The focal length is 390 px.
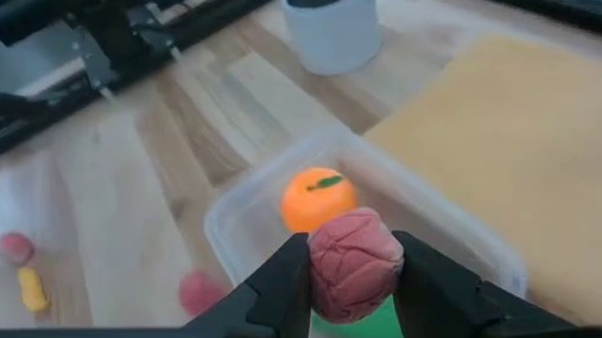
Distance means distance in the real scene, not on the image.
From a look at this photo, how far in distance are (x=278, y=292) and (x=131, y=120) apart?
1.532ft

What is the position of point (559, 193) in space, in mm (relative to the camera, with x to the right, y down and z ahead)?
(148, 14, 214)

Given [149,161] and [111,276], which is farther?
[149,161]

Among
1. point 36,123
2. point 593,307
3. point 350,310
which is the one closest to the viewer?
point 350,310

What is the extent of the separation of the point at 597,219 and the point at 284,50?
0.377m

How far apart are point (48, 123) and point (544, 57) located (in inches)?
22.84

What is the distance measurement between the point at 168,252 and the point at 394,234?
0.861 feet

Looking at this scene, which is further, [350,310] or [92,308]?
[92,308]

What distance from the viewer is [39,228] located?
395 millimetres

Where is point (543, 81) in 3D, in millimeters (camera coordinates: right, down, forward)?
(179, -65, 280)

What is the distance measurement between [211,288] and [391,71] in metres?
0.267

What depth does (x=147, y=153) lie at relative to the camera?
42.3cm

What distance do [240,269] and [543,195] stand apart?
18.2 centimetres

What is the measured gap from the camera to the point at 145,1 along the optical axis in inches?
25.12

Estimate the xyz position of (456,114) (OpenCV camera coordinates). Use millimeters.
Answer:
(121, -42, 296)

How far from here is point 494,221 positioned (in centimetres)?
20.6

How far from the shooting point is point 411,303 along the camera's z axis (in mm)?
84

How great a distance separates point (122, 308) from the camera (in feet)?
0.975

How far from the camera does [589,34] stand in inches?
13.40

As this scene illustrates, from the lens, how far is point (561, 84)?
0.889 ft

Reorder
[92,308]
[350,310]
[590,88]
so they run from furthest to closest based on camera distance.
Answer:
1. [92,308]
2. [590,88]
3. [350,310]

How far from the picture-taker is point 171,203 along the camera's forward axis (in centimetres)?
36.0
